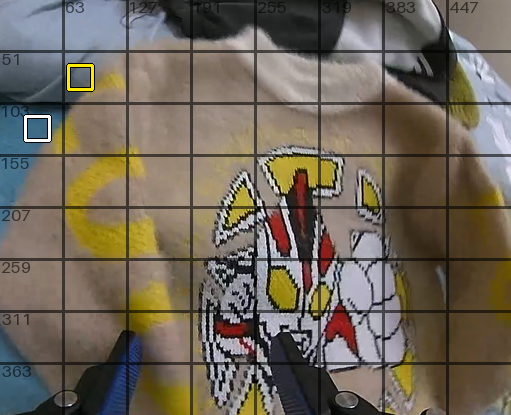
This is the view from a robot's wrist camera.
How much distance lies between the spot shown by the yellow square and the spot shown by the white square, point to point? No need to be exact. The distance is about 55 mm.
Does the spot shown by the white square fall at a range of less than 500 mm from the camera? Yes.
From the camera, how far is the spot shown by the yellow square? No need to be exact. Somewhere near 213 mm.
